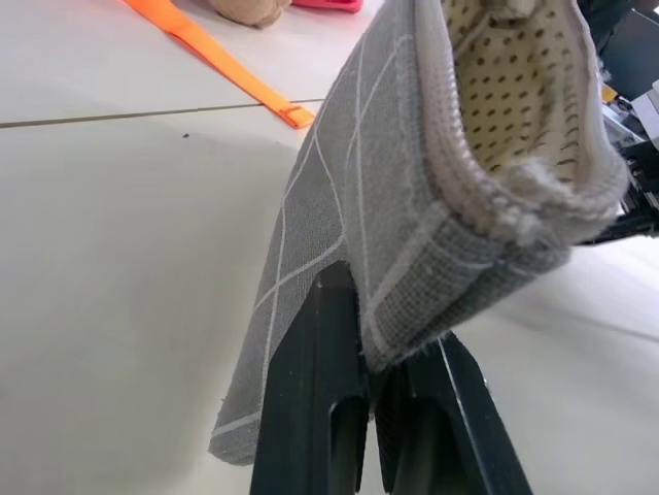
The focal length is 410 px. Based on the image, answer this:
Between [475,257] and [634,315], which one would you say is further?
[634,315]

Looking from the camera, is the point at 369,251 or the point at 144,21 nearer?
the point at 369,251

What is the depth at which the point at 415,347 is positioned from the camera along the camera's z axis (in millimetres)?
61

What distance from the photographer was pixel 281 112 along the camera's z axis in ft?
0.990

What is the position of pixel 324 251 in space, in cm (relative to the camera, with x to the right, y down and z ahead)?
(-0.1, 0.1, 10.3)

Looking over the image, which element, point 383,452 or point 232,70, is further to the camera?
point 232,70

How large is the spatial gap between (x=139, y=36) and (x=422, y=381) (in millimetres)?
338

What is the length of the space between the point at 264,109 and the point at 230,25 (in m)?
0.129

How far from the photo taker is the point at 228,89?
0.299m

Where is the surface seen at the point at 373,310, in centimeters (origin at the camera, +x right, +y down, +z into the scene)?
(0.7, 0.9, 6.2)

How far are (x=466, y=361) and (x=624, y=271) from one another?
0.392m

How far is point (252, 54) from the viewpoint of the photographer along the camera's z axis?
1.136 ft

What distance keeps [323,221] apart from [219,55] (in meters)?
0.275

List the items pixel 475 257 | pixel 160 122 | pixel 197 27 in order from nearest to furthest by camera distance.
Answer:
1. pixel 475 257
2. pixel 160 122
3. pixel 197 27

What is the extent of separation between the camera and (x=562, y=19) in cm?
10.6

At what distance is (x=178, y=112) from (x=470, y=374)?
252 millimetres

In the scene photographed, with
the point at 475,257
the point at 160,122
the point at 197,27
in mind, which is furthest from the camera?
the point at 197,27

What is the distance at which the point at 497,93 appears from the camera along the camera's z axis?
0.121 metres

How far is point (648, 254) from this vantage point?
1.341 ft

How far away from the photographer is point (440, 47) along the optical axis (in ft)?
0.227

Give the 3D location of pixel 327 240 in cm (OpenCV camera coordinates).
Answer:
(0.0, -0.2, 10.4)

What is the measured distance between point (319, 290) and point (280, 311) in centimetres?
4.0

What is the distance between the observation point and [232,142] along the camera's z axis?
25.8 centimetres
